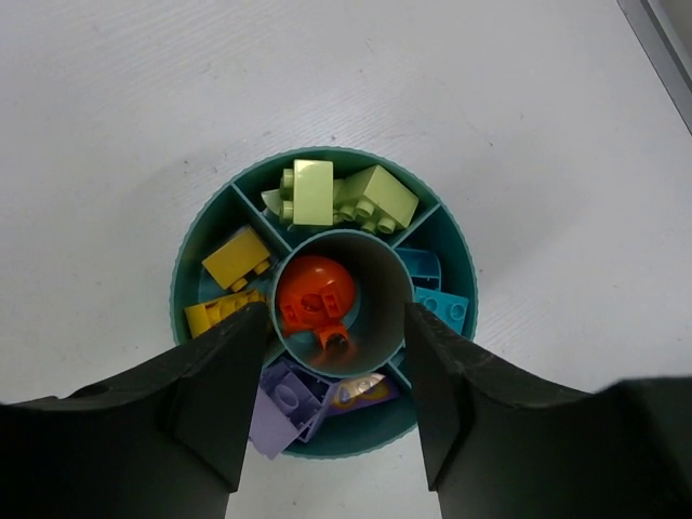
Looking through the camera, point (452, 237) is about 22.2 centimetres away.
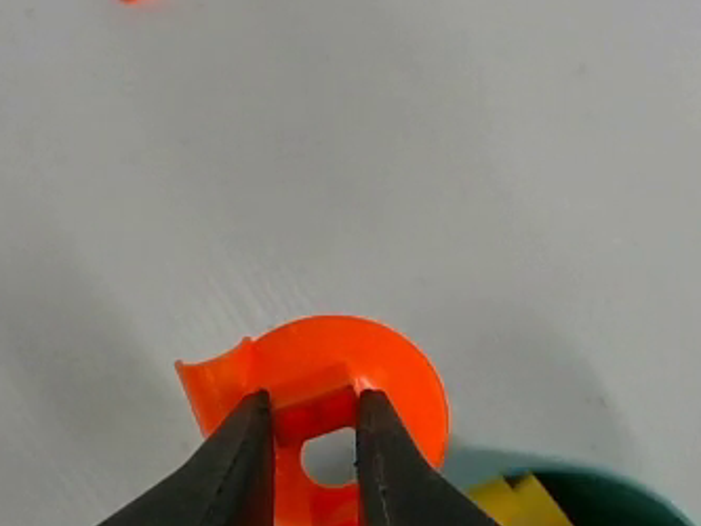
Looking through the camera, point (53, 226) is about 29.1 centimetres away.
